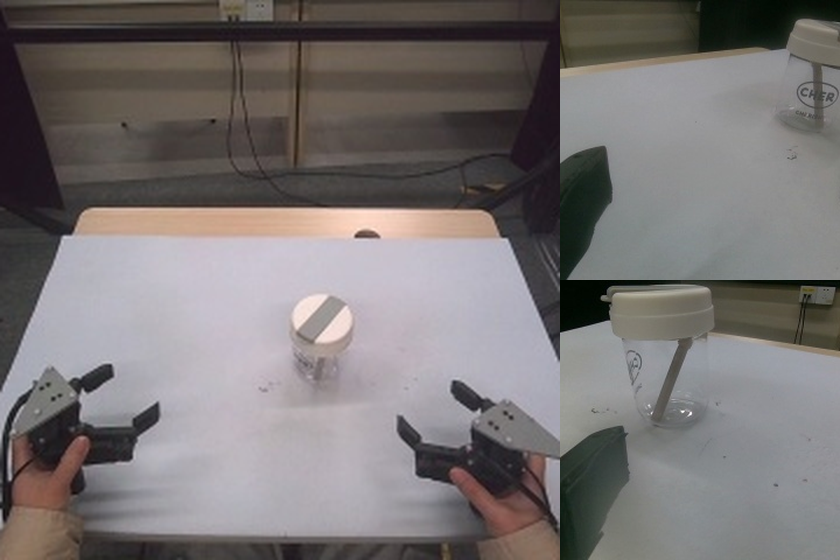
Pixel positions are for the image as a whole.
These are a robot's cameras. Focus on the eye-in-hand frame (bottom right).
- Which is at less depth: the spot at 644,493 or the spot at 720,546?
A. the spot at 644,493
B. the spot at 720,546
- B.
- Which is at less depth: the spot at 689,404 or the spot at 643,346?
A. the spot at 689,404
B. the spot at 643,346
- B.
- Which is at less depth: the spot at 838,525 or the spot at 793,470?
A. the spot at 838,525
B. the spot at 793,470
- A.
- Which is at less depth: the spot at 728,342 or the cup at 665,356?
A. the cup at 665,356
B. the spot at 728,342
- A.
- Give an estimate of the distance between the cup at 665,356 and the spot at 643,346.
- 1.7 cm
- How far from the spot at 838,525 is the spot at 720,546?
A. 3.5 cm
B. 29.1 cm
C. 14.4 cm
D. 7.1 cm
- D.
